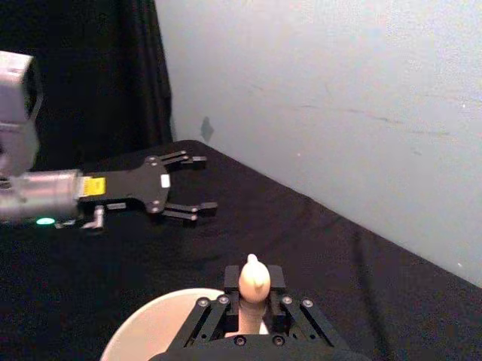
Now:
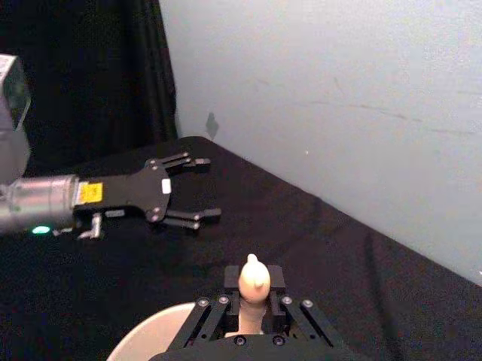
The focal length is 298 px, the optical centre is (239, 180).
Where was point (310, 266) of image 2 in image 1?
[301, 260]
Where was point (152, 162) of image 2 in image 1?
[151, 158]
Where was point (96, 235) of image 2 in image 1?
[99, 225]
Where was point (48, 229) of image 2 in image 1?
[52, 220]
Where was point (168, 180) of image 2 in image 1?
[167, 176]
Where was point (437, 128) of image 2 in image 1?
[418, 130]
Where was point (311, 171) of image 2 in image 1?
[302, 172]
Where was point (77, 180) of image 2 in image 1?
[81, 175]
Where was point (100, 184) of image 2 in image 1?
[103, 178]
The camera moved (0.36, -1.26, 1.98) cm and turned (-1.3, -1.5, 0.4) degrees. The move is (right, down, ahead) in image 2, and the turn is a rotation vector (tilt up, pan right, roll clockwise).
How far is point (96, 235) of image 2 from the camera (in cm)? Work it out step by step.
In image 1: (99, 225)
Lens distortion: small
Without the rotation = (99, 225) rotated by (1.3, 1.5, -0.4) degrees = (109, 219)
Parallax in y = 219 - 235 = -16 px
Pixels from centre = 219 - 180 = 39 px
Depth = (focal length · move down - pixels from centre · move ahead) / parallax = (298 · (-1.26) - 39 · 1.98) / (-16) = (-375.48 - 77.22) / (-16) = -452.7 / (-16) = 28.3 cm
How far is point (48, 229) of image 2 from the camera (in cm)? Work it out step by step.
In image 1: (52, 220)
Lens distortion: small
Without the rotation = (52, 220) rotated by (1.3, 1.5, -0.4) degrees = (63, 214)
Parallax in x = 63 - 48 = 15 px
Pixels from centre = 63 - 239 = -176 px
Depth = (focal length · move right - pixels from centre · move ahead) / parallax = (298 · 0.36 - (-176) · 1.98) / 15 = (107.28 - (-348.48)) / 15 = 455.76 / 15 = 30.4 cm
